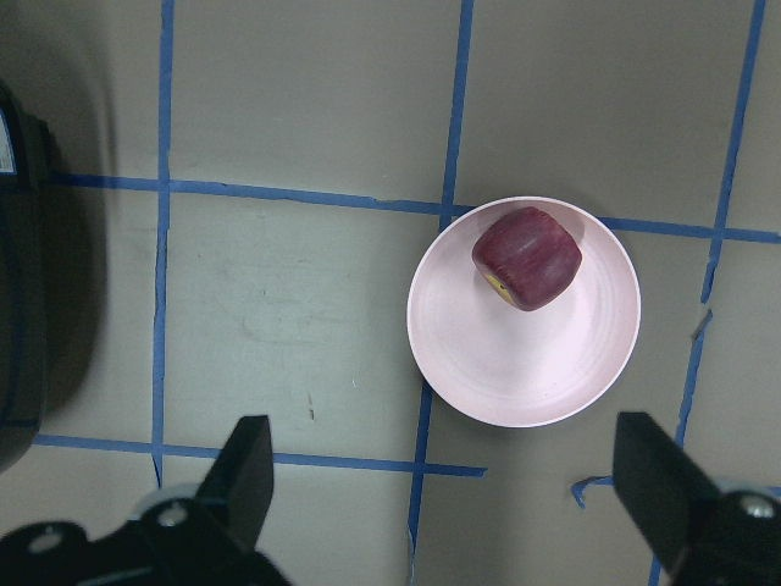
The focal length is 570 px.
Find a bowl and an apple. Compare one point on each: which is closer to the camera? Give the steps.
Bowl: pixel (510, 366), depth ≈ 50.9 cm
Apple: pixel (525, 255), depth ≈ 42.0 cm
Depths: 42.0 < 50.9
Closer: apple
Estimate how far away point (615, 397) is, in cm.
52.3
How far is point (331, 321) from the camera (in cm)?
50.3
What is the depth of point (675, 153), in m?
0.487
